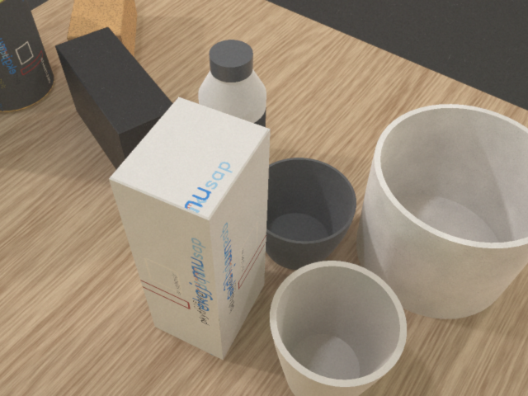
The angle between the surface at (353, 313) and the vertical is 9°.
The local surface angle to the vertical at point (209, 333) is 0°.
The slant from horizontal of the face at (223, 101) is 63°.
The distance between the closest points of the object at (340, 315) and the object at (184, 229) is 2.5 cm.
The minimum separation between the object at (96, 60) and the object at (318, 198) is 7.4 cm.
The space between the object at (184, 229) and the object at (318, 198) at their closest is 0.8 cm.
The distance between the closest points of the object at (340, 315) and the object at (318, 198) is 3.0 cm.
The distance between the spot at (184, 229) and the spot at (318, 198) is 18.3 cm.
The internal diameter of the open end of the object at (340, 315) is 6.6 cm.
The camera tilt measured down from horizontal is 52°.
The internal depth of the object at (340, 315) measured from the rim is 6.8 cm.
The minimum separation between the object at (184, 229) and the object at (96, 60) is 7.7 cm.
